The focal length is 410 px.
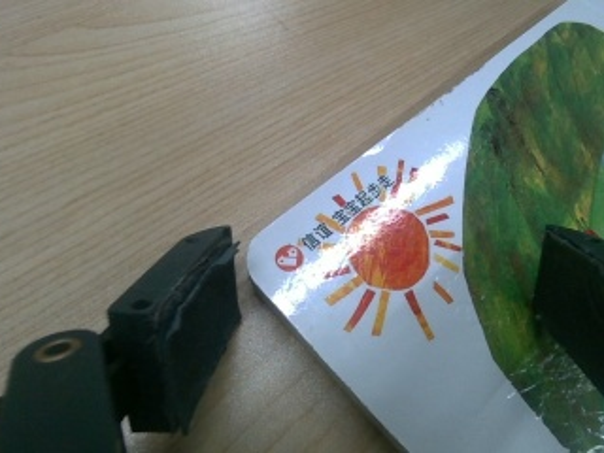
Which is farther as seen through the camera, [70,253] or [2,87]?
[2,87]

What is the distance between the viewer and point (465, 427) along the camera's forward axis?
0.302 ft

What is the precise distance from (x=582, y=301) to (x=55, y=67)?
0.524 ft

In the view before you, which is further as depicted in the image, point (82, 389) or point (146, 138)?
point (146, 138)

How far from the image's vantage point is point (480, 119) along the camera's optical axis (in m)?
0.126

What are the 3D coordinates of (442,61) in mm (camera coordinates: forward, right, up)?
(153, 54, 64)

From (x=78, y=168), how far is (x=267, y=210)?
0.177 feet

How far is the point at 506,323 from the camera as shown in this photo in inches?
3.71

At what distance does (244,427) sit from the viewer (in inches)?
3.74

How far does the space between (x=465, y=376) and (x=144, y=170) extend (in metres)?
0.103

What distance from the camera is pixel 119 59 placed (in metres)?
0.140

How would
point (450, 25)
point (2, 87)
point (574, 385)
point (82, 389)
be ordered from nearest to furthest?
1. point (82, 389)
2. point (574, 385)
3. point (2, 87)
4. point (450, 25)

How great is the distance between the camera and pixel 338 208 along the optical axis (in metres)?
0.113

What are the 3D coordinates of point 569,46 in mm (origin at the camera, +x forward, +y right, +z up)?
(137, 96, 65)

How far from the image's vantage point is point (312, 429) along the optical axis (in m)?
0.095

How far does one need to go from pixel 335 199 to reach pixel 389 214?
16mm

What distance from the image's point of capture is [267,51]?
147mm

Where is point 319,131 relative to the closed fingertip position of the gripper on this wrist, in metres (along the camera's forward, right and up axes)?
(0.022, -0.015, 0.039)

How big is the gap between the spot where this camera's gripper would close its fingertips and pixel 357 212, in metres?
0.013

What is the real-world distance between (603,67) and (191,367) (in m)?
0.163

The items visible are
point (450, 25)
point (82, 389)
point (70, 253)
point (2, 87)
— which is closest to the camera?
point (82, 389)

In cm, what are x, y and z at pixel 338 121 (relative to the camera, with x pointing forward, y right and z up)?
(13.6, 1.3, 3.5)

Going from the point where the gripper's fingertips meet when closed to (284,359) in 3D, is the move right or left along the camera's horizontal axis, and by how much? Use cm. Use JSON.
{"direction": "left", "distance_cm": 2.5}

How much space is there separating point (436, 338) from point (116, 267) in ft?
0.273

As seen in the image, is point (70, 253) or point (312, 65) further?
point (312, 65)

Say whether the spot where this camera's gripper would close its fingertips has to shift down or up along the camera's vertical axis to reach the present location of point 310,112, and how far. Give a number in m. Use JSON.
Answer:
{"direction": "up", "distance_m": 0.045}

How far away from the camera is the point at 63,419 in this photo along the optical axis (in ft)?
0.165
